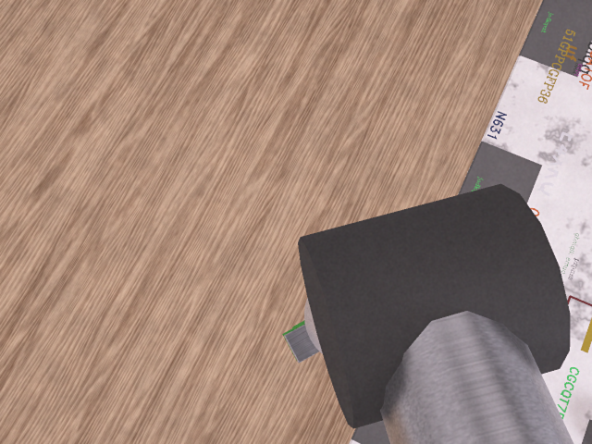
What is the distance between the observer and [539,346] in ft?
0.939

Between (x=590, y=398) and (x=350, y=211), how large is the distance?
1102 mm

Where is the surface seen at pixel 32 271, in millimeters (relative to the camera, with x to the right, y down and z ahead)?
(-610, 115, 1796)

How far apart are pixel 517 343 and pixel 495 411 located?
0.111 feet

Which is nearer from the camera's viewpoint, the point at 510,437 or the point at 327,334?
the point at 510,437

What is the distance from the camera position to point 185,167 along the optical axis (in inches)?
74.50

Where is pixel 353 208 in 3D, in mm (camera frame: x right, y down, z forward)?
(138, -32, 1847)

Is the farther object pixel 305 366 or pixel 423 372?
pixel 305 366

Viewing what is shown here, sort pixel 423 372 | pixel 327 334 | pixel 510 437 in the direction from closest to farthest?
pixel 510 437 → pixel 423 372 → pixel 327 334

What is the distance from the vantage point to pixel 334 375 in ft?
1.040

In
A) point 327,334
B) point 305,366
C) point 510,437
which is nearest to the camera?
point 510,437

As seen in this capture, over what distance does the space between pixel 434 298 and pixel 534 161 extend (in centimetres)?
64.2

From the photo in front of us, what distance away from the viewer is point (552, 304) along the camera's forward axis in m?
0.280

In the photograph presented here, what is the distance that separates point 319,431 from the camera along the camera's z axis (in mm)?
1654

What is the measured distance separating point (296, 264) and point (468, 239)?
4.972 ft

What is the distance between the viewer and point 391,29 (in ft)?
6.687

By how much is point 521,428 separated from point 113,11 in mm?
2005

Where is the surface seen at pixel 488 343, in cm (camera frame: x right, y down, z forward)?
(6.7, 4.2, 27.0)

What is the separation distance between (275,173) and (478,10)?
0.716m

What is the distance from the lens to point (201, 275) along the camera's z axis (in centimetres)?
178.9

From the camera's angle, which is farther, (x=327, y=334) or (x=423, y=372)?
(x=327, y=334)

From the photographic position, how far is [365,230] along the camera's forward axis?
0.298 meters

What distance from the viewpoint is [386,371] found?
27.6 cm
